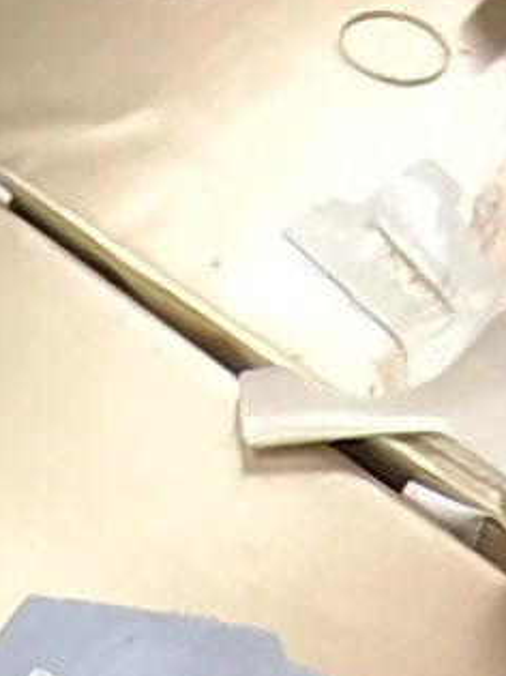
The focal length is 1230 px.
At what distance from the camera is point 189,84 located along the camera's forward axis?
0.534m

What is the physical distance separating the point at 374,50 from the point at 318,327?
148mm

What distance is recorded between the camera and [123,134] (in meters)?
0.521

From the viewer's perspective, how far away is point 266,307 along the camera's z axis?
48.1cm

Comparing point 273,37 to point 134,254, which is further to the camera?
point 273,37

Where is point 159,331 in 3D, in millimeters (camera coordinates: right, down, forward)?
(-36, -2, 482)

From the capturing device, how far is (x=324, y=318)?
18.84 inches

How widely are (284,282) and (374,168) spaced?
67mm

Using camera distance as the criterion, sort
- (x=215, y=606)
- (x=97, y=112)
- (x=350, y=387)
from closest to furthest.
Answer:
(x=215, y=606)
(x=350, y=387)
(x=97, y=112)

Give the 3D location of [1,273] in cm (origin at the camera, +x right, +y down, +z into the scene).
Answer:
(-9.9, -2.5, 49.0)

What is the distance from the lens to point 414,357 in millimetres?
467

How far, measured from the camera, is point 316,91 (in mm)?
541

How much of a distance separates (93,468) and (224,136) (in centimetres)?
15.8

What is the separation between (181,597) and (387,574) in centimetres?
7.4

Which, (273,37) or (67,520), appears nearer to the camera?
(67,520)

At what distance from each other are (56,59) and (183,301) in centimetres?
12.7

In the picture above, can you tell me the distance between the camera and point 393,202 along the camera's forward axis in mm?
505

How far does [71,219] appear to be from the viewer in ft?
1.655

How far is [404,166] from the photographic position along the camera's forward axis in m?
0.514

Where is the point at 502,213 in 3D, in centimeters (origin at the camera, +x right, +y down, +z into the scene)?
(10.3, -5.1, 51.0)

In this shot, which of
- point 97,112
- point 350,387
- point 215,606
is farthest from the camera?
point 97,112

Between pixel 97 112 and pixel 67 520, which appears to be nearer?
pixel 67 520

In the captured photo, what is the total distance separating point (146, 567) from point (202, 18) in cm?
25.7
